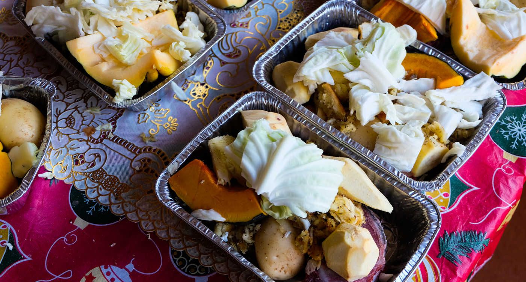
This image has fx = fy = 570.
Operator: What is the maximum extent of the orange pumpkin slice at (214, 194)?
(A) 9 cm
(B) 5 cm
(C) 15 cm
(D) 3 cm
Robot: A
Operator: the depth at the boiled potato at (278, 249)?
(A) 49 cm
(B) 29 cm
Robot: A
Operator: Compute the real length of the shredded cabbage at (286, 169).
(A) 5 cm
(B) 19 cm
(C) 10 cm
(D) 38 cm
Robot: C
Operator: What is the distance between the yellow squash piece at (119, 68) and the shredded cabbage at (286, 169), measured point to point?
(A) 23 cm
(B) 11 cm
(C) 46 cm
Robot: A
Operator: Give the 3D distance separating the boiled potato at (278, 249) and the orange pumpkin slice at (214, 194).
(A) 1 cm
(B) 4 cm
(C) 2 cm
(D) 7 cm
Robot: D
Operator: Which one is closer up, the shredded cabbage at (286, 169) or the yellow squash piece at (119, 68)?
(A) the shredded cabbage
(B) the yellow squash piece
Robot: A
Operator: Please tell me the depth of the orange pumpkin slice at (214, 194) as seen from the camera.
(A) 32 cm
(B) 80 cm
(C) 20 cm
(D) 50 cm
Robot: D
